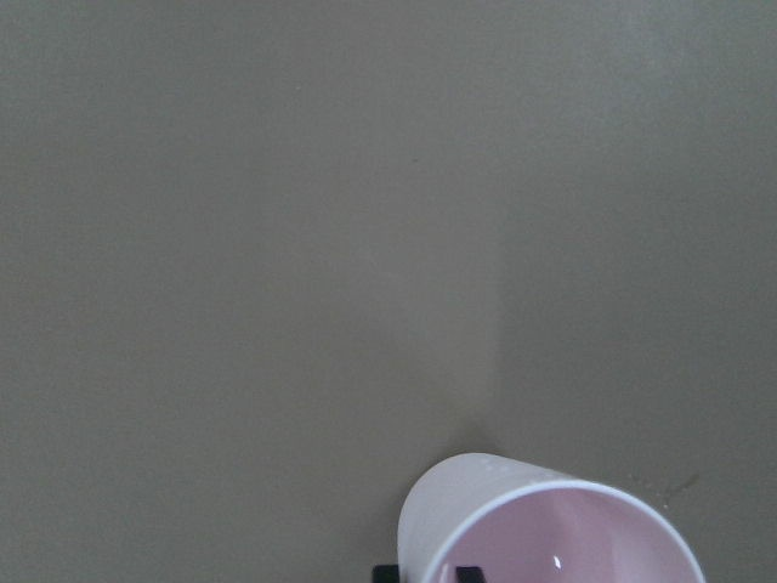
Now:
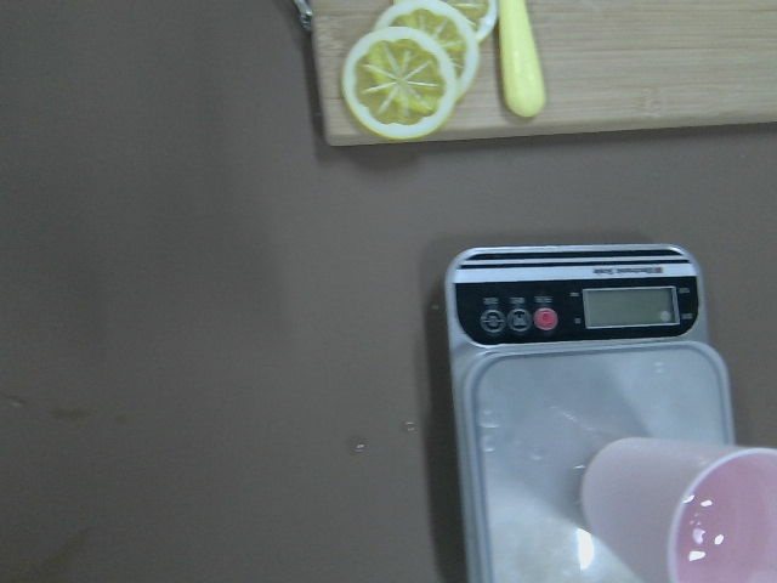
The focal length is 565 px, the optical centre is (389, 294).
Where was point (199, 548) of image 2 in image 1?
out of view
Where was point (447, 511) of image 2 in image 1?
out of view
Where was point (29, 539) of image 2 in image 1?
out of view
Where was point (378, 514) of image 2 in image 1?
out of view
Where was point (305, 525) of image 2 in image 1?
out of view
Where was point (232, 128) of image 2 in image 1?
out of view
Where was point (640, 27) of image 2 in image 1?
out of view
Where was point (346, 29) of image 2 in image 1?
out of view
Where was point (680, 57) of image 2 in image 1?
out of view
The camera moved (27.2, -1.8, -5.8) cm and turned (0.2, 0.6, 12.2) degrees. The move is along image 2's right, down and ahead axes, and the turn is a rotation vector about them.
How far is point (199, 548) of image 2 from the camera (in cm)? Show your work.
In image 1: out of view, so can't triangulate
Depth ≈ 31.9 cm
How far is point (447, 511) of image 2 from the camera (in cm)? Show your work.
In image 1: out of view, so can't triangulate
Depth ≈ 33.9 cm
